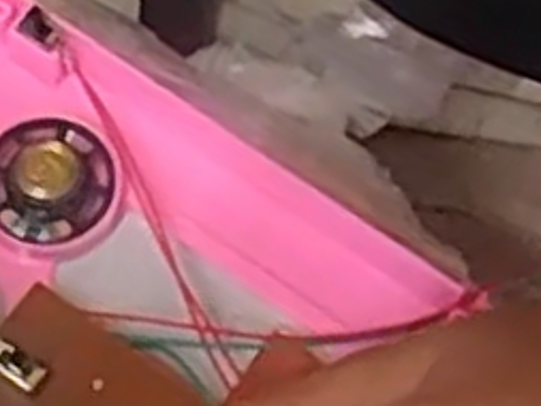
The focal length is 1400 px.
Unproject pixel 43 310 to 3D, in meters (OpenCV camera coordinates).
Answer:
(-0.045, 0.021, 0.276)

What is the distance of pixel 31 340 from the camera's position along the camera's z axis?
272mm

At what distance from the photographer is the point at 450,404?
0.199 metres

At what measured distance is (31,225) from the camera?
28.6 centimetres

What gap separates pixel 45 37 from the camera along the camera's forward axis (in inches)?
11.57

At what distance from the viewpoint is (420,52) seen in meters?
0.308

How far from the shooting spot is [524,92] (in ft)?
1.343

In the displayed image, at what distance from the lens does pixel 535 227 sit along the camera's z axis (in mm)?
402

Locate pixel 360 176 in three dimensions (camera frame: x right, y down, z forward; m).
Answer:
(0.019, -0.006, 0.302)

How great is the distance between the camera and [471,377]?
20.7 centimetres

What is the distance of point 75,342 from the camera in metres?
0.274

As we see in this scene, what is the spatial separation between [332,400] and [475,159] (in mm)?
199

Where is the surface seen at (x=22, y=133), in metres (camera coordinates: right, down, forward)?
(-0.052, -0.015, 0.292)
